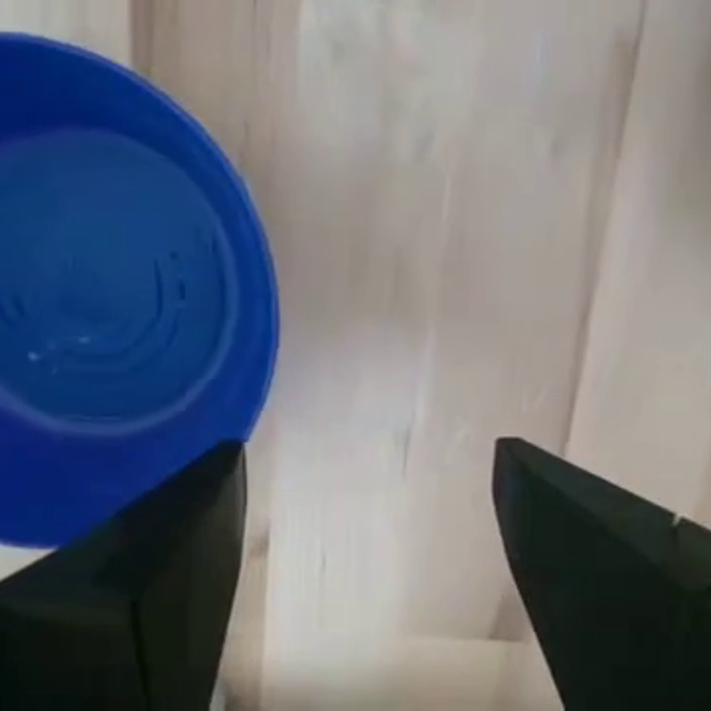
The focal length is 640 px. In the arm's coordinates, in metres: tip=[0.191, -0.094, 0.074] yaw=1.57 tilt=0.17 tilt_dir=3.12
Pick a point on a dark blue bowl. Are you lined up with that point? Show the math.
Dark blue bowl: at (20, 287)
Where the gripper would land: (351, 375)
Error right in the picture ≈ -0.097 m
Error up in the picture ≈ 0.027 m
Picture right, in the arm's axes = (cos(yaw), sin(yaw)) = (cos(1.57), sin(1.57)) = (0.001, 1.000)
Picture up, in the arm's axes = (-sin(yaw), cos(yaw)) = (-1.000, 0.001)
Move = error right × picture right + error up × picture up = -0.097 × (0.001, 1.000) + 0.027 × (-1.000, 0.001) = (-0.027, -0.097) m
New position = tip + move = (0.191, -0.094) + (-0.027, -0.097) = (0.164, -0.191) m
Distance to move = √((-0.027)² + (-0.097)²) = 0.101 m
Lined up (within 0.02 m)? 0.101 ≥ 0.02, so no
